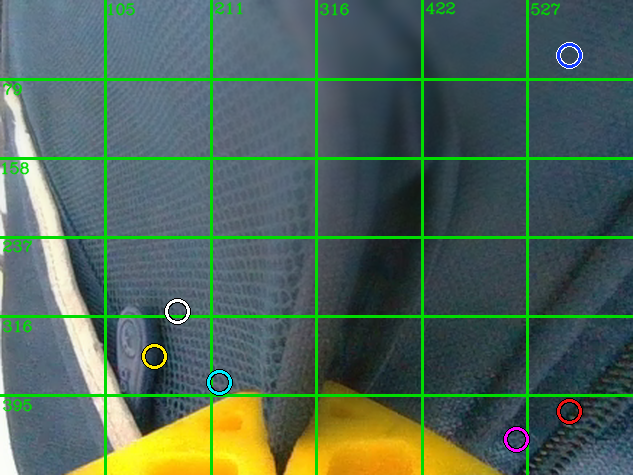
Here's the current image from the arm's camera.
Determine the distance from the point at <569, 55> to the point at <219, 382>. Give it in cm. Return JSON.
{"result_cm": 7.5}
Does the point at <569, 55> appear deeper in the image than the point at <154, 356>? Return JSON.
{"result": false}
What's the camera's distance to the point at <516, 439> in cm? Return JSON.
{"result_cm": 10.3}
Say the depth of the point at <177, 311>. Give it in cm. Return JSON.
{"result_cm": 10.8}
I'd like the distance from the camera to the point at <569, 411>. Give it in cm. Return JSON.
{"result_cm": 9.7}
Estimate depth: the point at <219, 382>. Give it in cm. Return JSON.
{"result_cm": 9.9}
